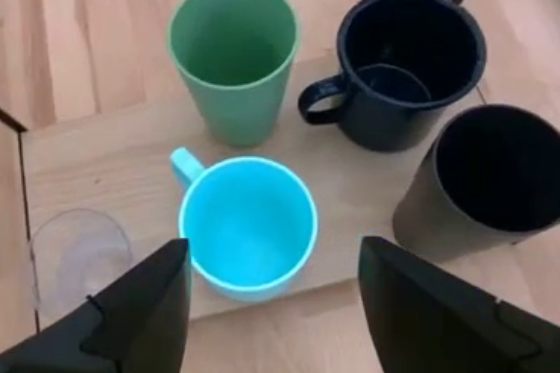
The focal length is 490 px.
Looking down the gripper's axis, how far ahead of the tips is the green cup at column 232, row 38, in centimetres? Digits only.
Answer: 28.7
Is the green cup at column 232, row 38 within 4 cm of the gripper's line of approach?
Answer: Yes
